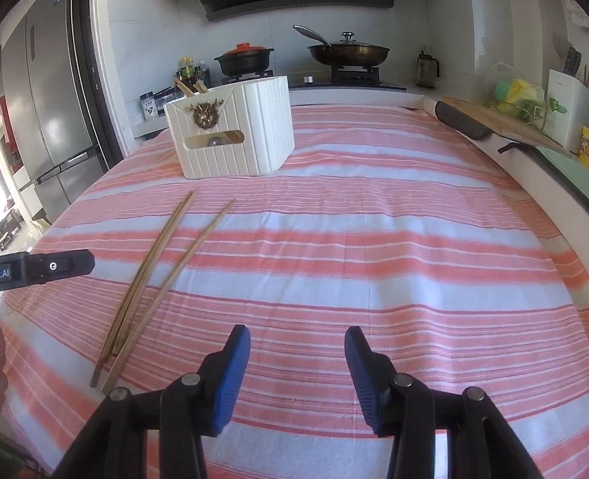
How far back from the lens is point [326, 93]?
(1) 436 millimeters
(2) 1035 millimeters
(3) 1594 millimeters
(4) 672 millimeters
4
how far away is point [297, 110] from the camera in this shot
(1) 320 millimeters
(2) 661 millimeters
2
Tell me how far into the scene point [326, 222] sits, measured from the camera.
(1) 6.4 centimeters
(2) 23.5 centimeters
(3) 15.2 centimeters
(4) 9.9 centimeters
2
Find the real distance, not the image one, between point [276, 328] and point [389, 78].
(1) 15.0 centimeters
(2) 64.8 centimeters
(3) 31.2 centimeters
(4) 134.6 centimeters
4
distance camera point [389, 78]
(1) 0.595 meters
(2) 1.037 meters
2
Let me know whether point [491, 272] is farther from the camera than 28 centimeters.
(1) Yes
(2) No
2
